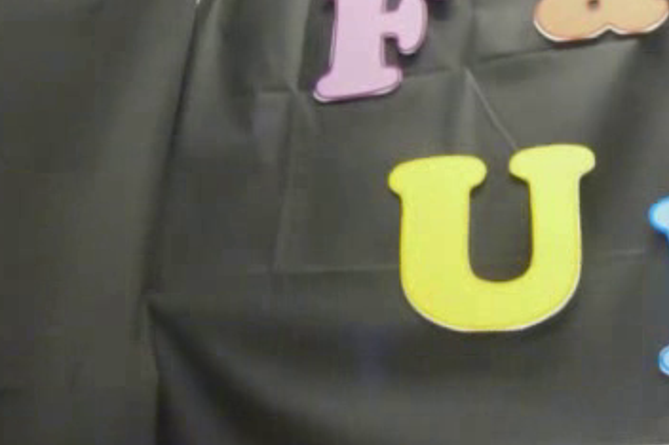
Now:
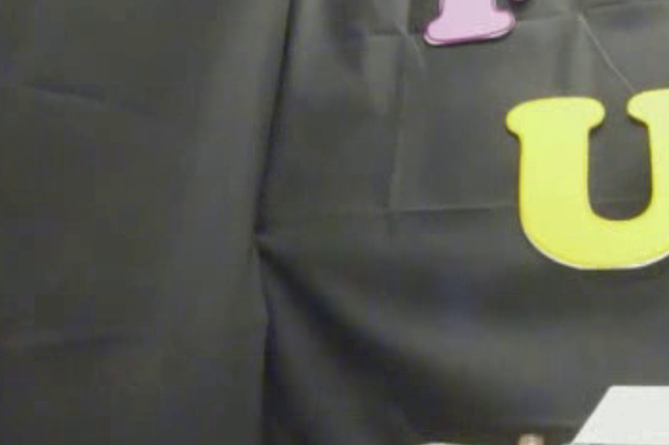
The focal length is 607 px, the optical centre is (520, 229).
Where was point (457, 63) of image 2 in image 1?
[345, 121]
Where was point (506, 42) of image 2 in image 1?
[394, 99]
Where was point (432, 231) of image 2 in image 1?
[316, 292]
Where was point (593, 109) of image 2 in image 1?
[475, 168]
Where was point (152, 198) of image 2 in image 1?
[43, 255]
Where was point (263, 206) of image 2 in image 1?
[154, 263]
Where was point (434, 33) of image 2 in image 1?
[322, 90]
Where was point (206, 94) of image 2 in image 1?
[98, 149]
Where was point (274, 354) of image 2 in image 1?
[166, 412]
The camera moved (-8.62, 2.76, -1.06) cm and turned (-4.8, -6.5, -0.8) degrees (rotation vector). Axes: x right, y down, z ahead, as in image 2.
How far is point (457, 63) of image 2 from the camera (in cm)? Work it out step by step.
Match in image 1: (345, 121)
Lens distortion: too large to triangulate
Depth ≈ 111.7 cm
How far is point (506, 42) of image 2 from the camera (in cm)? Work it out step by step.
Match in image 1: (394, 99)
Lens distortion: too large to triangulate
Depth ≈ 110.3 cm
